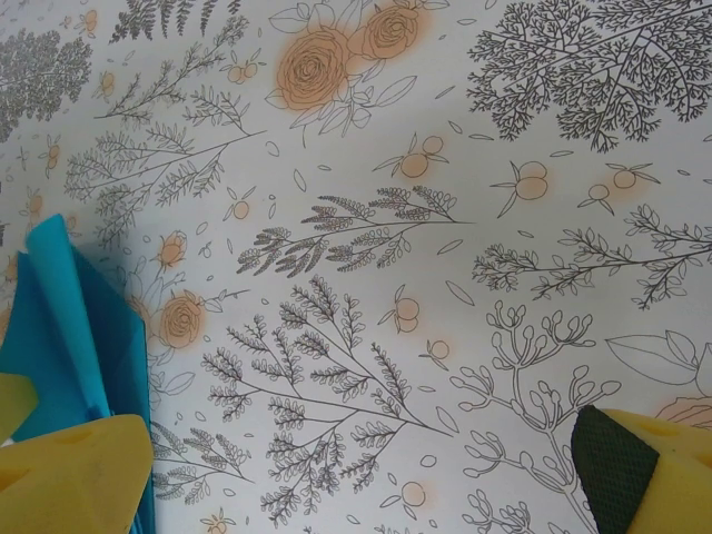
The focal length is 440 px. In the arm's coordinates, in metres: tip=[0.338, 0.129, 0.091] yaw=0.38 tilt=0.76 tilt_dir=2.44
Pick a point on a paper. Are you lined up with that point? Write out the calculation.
Paper: pixel (78, 335)
Where the gripper would land if lowered straight down: (448, 399)
Error right in the image: about -0.173 m
Error up in the image: about 0.029 m
Image right, in the arm's axes = (cos(yaw), sin(yaw)) = (cos(0.38), sin(0.38)) = (0.929, 0.371)
Image up, in the arm's axes = (-sin(yaw), cos(yaw)) = (-0.371, 0.929)
Move = error right * image right + error up * image up = -0.173 * (0.929, 0.371) + 0.029 * (-0.371, 0.929) = (-0.171, -0.037) m
Goal = tip + move = (0.338, 0.129) + (-0.171, -0.037) = (0.167, 0.092) m
Length of the move = sqrt((-0.171)^2 + (-0.037)^2) = 0.175 m
Lined up (within 0.02 m)? 0.175 >= 0.02, so no
